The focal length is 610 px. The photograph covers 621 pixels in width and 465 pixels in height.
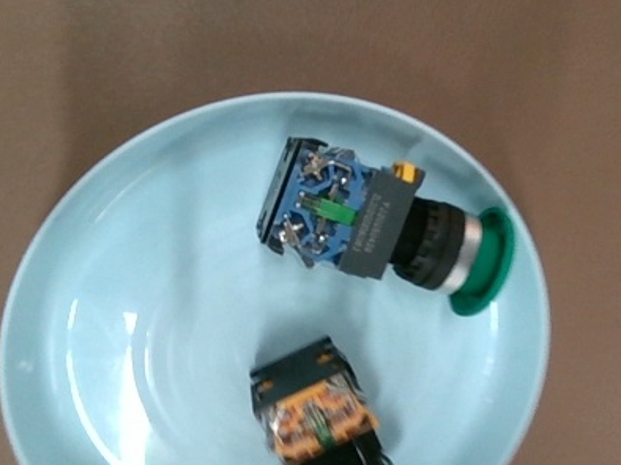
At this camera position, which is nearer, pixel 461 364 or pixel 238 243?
pixel 238 243

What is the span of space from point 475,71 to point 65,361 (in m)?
0.170

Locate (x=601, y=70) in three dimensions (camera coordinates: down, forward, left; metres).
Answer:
(-0.059, 0.219, -0.106)

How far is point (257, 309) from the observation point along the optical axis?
0.709 ft

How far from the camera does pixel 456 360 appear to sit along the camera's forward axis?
0.233m

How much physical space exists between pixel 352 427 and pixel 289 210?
7.7cm

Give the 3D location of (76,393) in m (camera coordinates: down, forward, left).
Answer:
(0.055, 0.210, 0.080)

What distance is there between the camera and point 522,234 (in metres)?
0.204

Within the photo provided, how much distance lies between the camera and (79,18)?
189 millimetres

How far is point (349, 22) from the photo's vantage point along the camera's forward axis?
0.661ft

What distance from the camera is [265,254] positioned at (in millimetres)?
212

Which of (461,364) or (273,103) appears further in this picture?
(461,364)

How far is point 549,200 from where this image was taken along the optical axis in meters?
0.228

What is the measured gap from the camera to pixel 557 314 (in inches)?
9.41

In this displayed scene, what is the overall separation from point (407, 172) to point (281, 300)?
0.065 metres

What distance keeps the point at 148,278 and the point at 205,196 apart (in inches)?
1.31

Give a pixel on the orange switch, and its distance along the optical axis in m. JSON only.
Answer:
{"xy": [327, 442], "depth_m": 0.201}

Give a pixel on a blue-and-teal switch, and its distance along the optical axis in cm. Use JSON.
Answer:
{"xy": [366, 226], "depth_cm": 18.4}

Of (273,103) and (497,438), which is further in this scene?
(497,438)

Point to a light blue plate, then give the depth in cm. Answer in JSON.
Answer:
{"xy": [147, 342], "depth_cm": 21.2}
